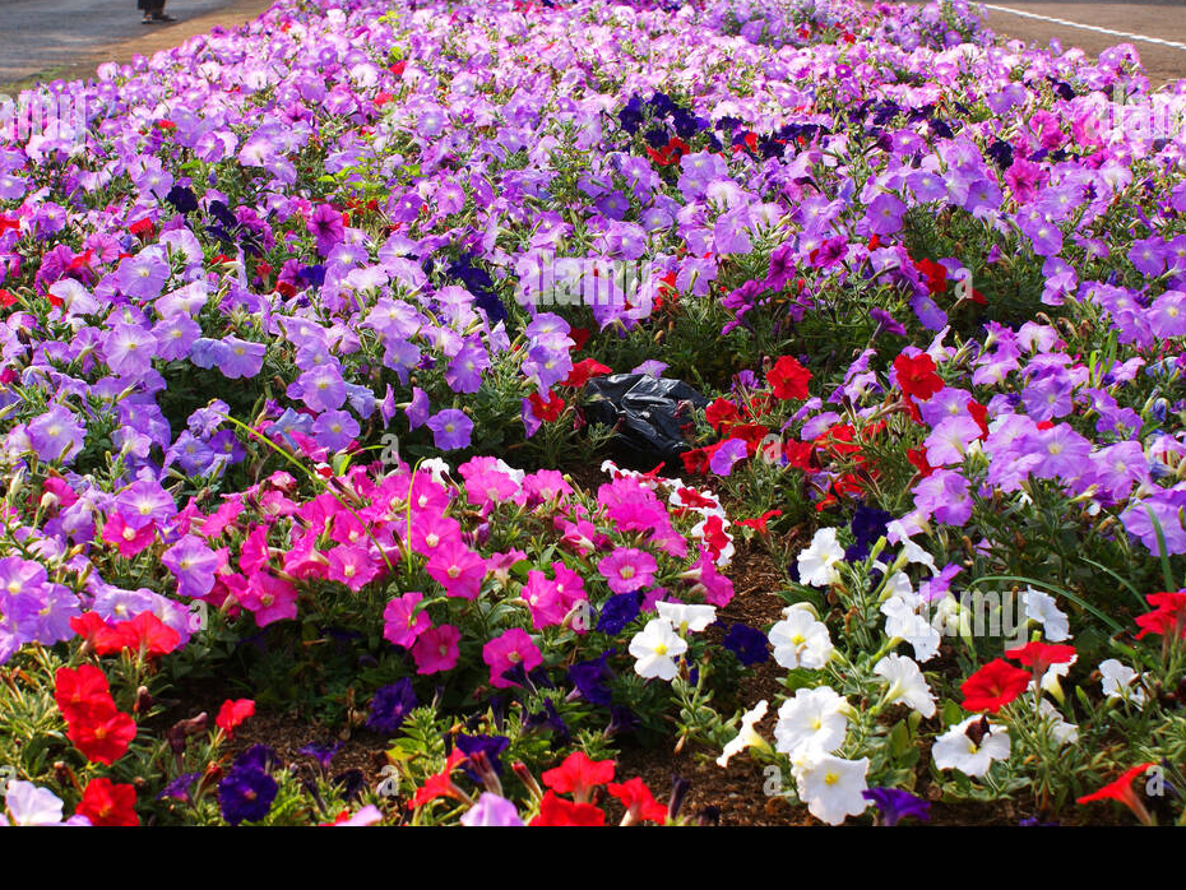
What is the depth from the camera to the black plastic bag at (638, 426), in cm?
322.1
